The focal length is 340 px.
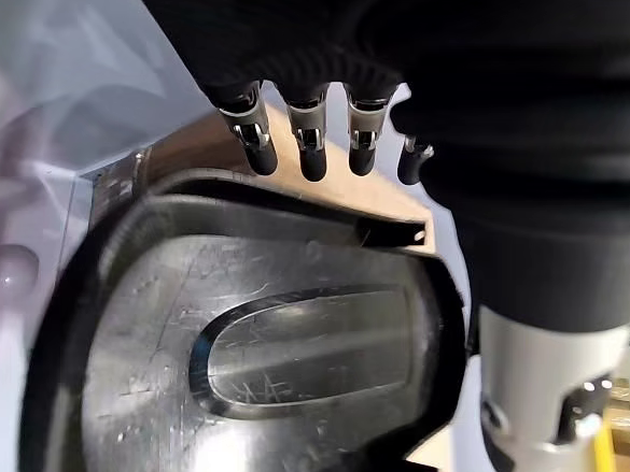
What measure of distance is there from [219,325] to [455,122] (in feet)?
0.539

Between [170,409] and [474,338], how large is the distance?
0.147 m

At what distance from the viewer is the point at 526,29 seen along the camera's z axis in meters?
0.048

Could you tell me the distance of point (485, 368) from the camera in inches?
2.74

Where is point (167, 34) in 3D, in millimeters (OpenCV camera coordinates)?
(-32, -44, 77)

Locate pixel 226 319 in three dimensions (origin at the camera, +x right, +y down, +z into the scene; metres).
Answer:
(-0.049, 0.047, 0.188)

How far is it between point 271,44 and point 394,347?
0.241 meters

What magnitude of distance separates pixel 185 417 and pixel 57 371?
0.061m

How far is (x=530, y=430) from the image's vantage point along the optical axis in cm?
6.4

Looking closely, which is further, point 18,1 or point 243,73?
point 18,1

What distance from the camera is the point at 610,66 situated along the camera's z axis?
0.042 m

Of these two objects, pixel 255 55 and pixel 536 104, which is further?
pixel 255 55

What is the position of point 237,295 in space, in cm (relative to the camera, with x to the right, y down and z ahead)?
(-4.5, 3.5, 19.4)

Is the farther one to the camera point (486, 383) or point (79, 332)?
point (79, 332)

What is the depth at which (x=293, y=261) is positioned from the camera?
21.9 cm

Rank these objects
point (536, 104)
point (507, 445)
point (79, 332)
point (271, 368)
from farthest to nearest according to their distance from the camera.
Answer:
point (271, 368)
point (79, 332)
point (507, 445)
point (536, 104)

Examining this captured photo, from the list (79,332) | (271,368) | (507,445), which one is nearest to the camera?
(507,445)

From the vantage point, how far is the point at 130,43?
7.16 inches

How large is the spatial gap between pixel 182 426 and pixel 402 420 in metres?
0.163

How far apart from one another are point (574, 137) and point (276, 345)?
0.188 m

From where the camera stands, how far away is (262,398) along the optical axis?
193 mm

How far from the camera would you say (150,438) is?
150 mm

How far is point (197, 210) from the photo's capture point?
19.4 centimetres
